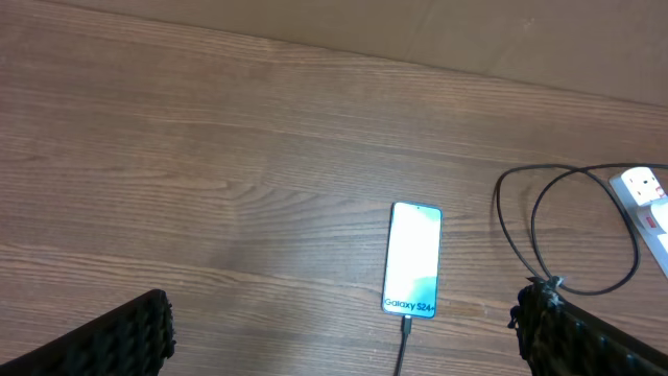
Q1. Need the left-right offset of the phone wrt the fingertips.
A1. right: 0.114 m

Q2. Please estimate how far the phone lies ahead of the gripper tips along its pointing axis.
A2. 0.335 m

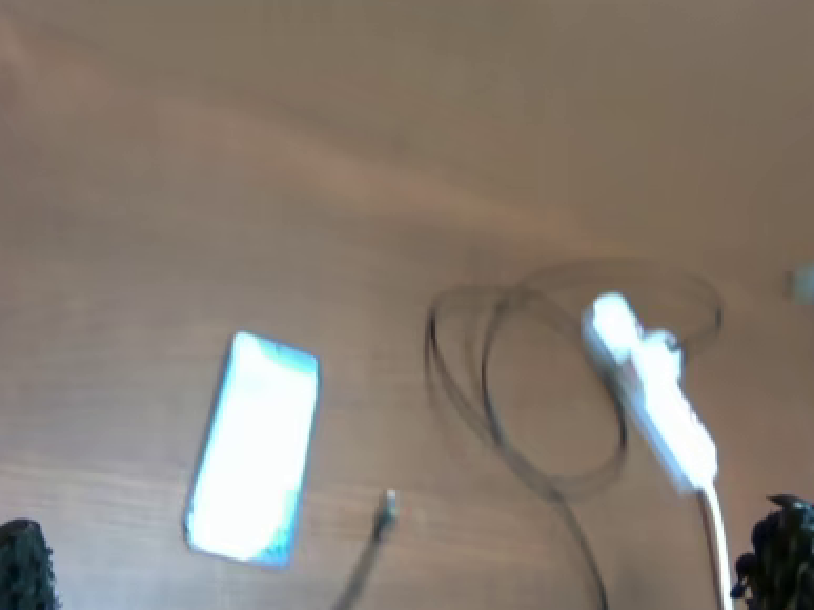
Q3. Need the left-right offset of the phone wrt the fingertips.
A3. left: 0.091 m

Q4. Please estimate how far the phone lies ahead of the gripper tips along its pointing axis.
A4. 0.332 m

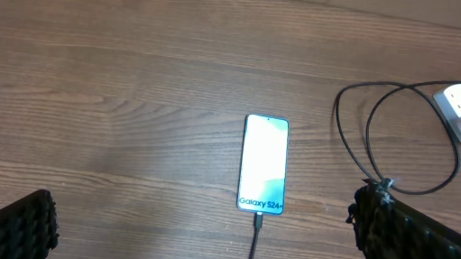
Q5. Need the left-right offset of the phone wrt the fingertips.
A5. right: 0.114 m

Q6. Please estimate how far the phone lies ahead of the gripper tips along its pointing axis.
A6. 0.335 m

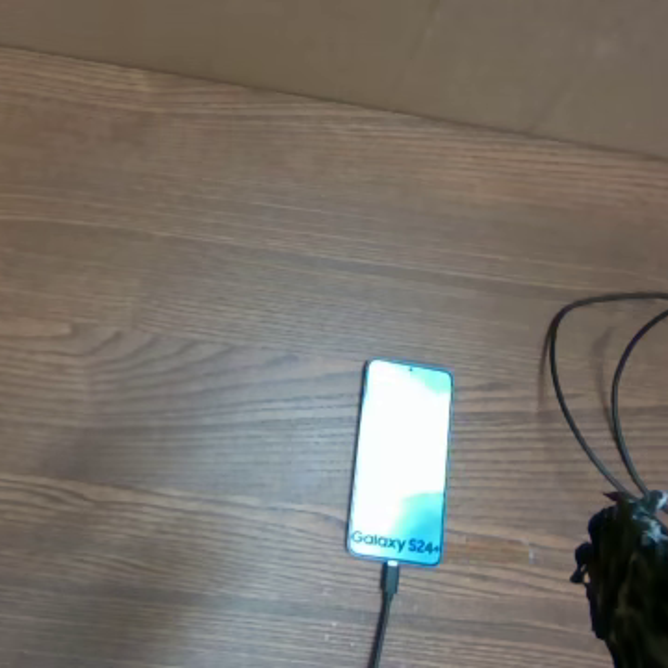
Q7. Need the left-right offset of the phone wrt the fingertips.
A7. right: 0.114 m

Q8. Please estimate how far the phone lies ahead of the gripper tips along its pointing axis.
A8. 0.335 m

